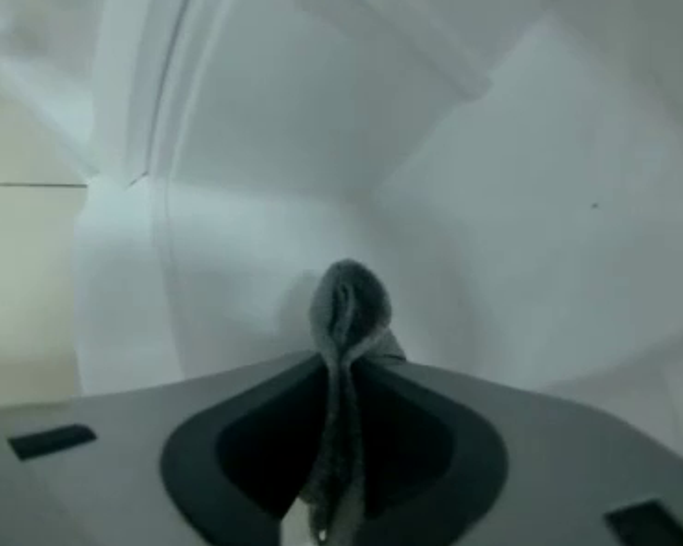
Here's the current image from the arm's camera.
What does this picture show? A gripper is holding a folded piece of grey cloth in front of smooth white surfaces.
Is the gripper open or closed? Closed on a cloth.
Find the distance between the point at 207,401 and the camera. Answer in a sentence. I'd say 0.068 m.
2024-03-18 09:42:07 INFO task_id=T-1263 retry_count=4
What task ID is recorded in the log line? The task ID is T-1263.
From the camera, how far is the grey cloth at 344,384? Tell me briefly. Approximately 0.105 m.
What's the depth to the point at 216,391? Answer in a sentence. The point at 216,391 sits about 0.073 m away.
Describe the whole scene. A grey gripper with dark fingers reaches in from the bottom of the view, pinching a bunched grey cloth between its fingertips. Behind it are smooth white surfaces that meet at corners and edges. A pale cream surface with a thin dark line is visible at the left.
